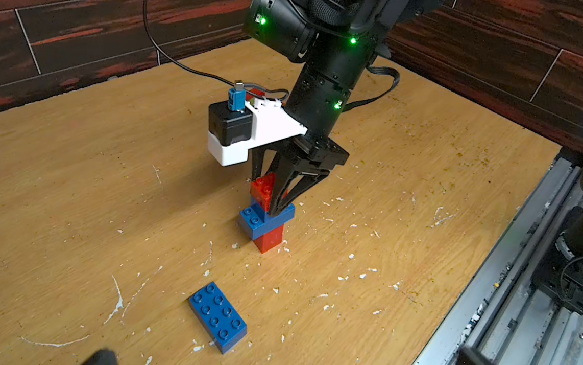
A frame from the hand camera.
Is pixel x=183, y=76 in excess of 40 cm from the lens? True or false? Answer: true
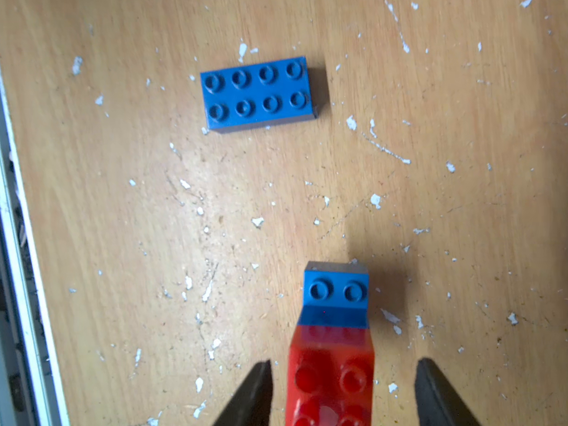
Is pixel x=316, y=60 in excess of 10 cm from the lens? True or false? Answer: true
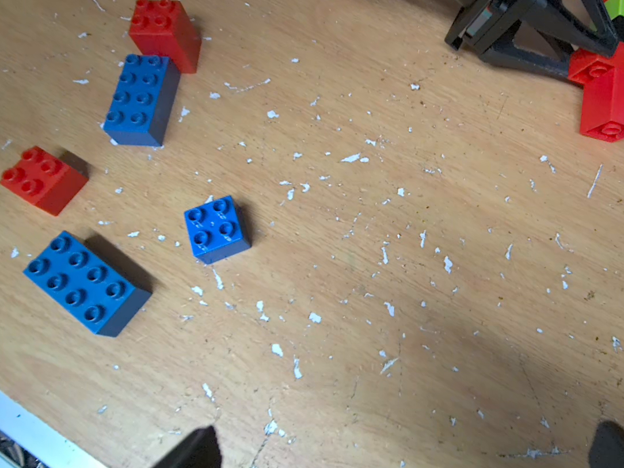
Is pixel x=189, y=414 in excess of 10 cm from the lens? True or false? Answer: true
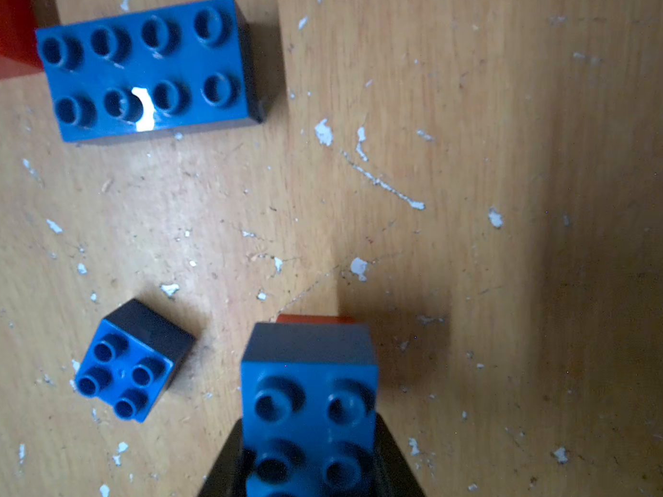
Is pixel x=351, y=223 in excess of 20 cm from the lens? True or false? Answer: false
